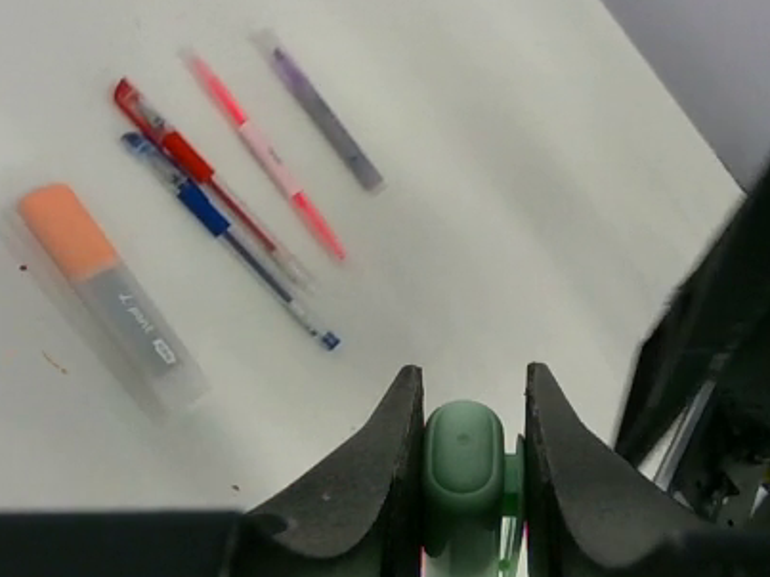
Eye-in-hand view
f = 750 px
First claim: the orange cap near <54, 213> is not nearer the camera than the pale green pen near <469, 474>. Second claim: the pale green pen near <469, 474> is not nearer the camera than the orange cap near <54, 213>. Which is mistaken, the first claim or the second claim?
the second claim
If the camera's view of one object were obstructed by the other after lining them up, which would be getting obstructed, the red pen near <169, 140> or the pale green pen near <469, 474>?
the red pen
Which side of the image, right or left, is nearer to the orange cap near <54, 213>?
left
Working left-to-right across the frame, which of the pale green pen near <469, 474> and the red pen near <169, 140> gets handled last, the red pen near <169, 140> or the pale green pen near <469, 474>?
the pale green pen
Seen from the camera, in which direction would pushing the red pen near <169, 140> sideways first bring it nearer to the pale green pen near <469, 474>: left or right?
right
